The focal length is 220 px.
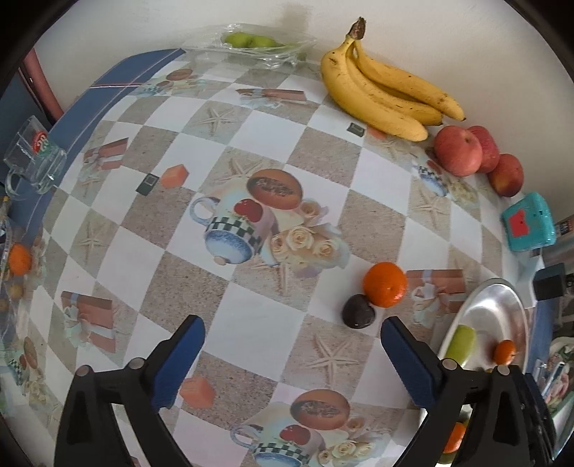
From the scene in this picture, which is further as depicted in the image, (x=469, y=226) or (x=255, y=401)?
(x=469, y=226)

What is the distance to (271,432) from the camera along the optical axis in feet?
0.46

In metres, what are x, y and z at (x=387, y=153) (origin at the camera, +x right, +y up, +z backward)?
(0.114, 0.117, -0.222)

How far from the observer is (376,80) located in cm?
21.6

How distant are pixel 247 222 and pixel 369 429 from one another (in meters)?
0.22

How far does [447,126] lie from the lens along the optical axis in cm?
20.2

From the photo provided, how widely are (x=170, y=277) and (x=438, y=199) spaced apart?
0.29 m

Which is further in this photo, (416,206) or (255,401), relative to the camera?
(416,206)

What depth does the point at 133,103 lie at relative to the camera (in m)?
0.21

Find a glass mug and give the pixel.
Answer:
(36, 158)

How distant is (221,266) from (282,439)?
16.0 centimetres

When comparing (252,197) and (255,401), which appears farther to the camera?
(252,197)

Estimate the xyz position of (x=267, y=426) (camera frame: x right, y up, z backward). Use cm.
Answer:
(-2.0, -14.3, -14.1)

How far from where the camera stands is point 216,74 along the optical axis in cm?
24.4

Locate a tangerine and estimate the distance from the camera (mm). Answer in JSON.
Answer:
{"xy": [385, 285], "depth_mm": 154}

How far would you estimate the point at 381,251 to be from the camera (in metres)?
0.19

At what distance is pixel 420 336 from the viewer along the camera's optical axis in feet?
0.57

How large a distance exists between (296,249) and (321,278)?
0.03 meters

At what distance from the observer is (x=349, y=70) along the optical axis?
0.21 metres

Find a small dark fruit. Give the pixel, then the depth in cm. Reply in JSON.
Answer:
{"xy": [358, 311], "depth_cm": 15.7}
